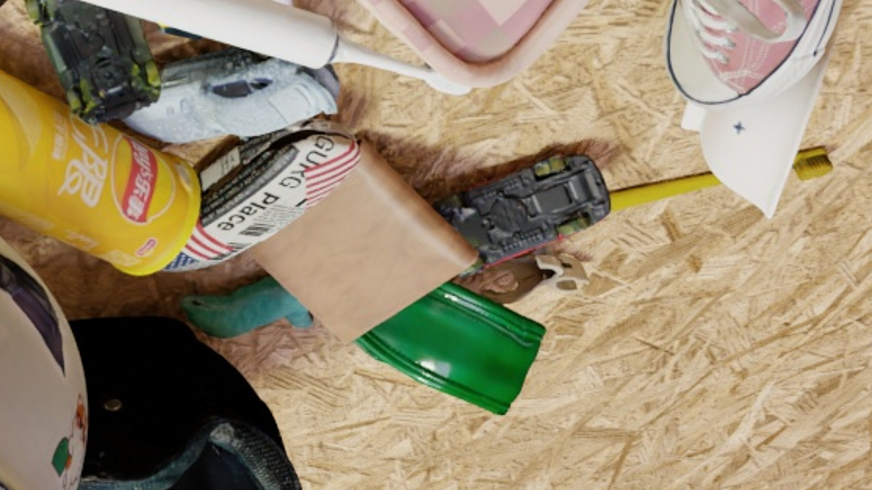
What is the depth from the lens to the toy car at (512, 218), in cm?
90.3
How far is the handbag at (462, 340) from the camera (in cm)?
94.9
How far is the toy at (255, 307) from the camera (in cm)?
96.0
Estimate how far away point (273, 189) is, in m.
0.810
